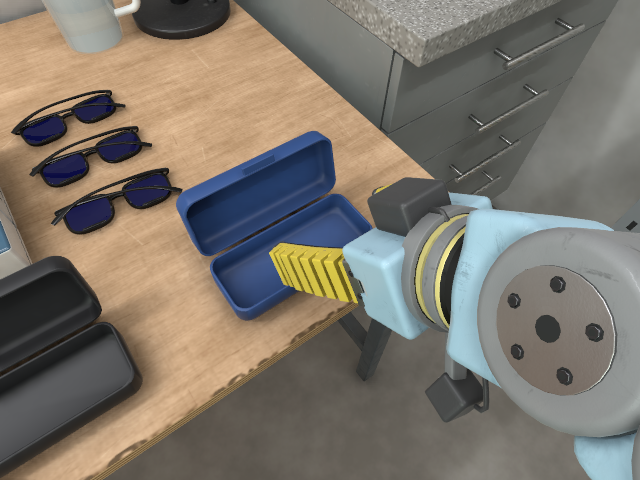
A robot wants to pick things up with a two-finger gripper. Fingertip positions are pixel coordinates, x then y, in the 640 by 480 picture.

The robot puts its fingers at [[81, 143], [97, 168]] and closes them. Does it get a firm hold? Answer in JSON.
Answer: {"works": true}

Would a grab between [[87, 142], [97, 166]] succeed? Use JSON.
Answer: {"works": true}

